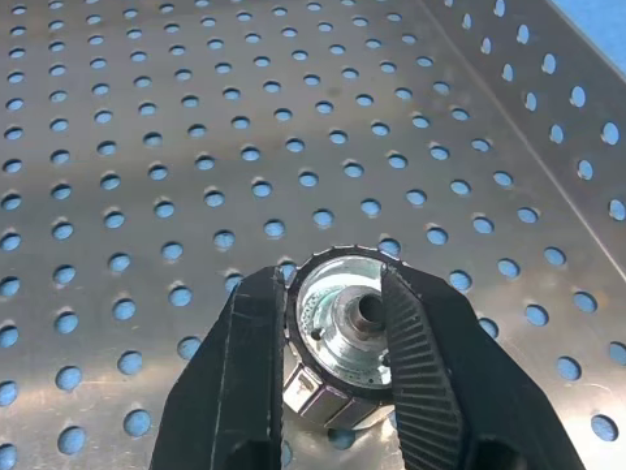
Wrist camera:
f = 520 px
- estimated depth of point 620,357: 6.3 inches
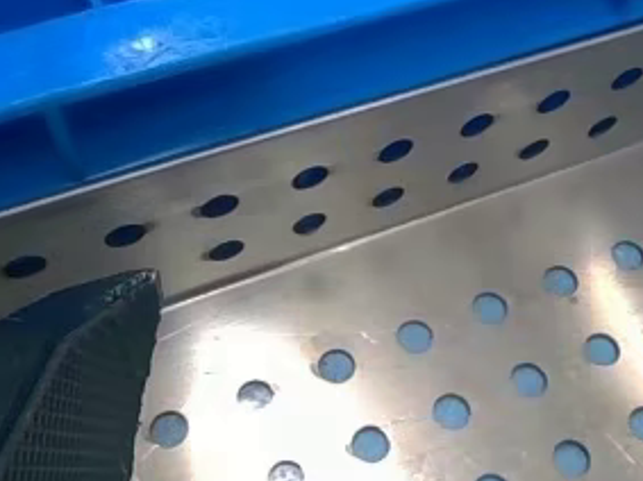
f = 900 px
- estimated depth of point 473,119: 6.2 inches
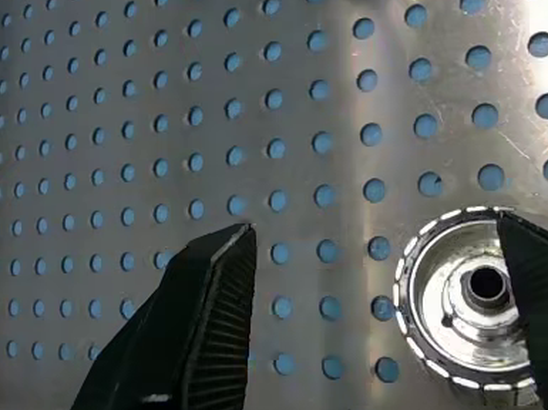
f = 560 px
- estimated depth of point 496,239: 5.4 inches
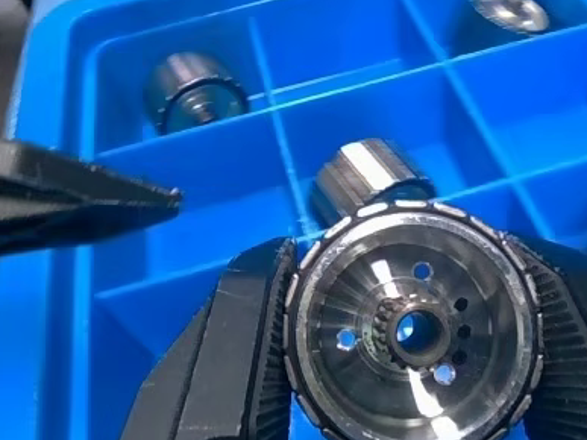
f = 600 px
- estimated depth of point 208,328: 2.9 inches
